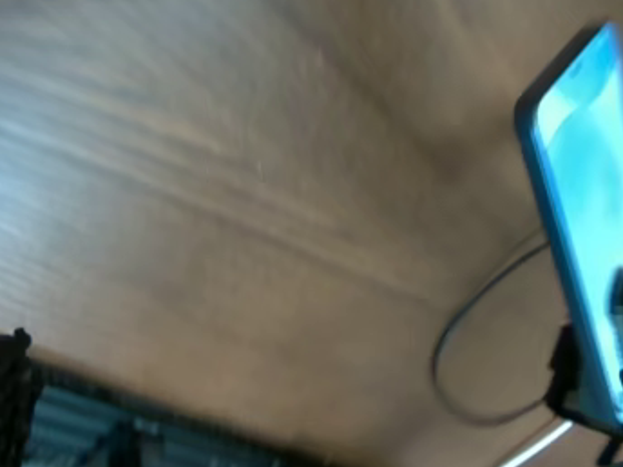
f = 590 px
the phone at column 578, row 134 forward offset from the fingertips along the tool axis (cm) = 12.3
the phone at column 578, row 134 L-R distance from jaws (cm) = right by 9.3
